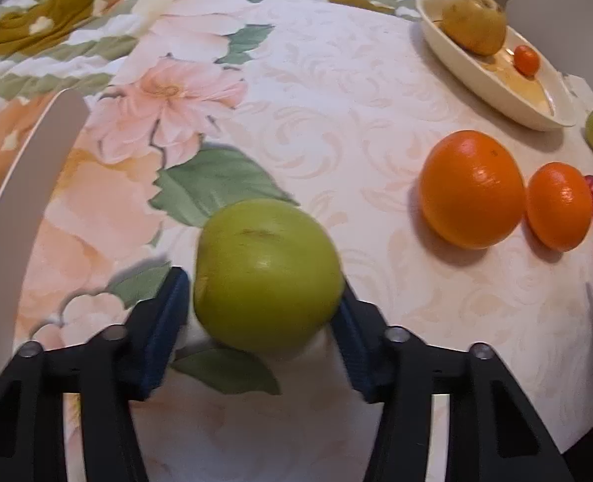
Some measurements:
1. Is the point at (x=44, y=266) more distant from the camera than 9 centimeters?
yes
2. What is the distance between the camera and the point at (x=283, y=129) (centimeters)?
16.2 centimeters
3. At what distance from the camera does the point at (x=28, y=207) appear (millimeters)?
101 millimeters
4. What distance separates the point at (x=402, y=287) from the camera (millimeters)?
137 millimeters
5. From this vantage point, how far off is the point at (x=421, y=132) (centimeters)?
17.7 centimeters
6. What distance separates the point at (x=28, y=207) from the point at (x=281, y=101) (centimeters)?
15.4 centimeters
